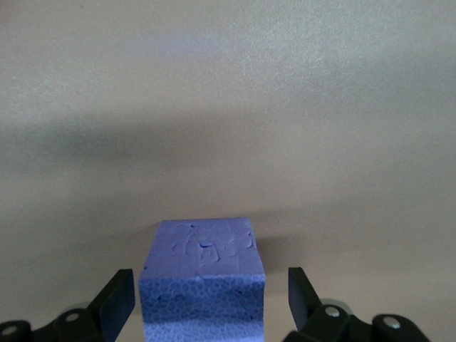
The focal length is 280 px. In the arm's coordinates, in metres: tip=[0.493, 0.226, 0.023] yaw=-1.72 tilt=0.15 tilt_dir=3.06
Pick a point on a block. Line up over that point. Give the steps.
Block: pixel (201, 281)
Spot straight below the gripper: (211, 272)
Gap right in the picture ≈ -0.002 m
Gap up in the picture ≈ 0.022 m (measured in the arm's xy plane; from this camera angle, the point appears below the landing spot)
Picture right, in the arm's axes = (cos(yaw), sin(yaw)) = (cos(-1.72), sin(-1.72)) = (-0.149, -0.989)
Picture up, in the arm's axes = (-sin(yaw), cos(yaw)) = (0.989, -0.149)
Move = gap right × picture right + gap up × picture up = -0.002 × (-0.149, -0.989) + 0.022 × (0.989, -0.149) = (0.022, -0.001) m
Target = tip + move = (0.493, 0.226) + (0.022, -0.001) = (0.515, 0.225) m
Length of the move = √(0.022² + (-0.001)²) = 0.022 m
Lined up to begin with (within 0.02 m)? 0.022 ≥ 0.02, so no
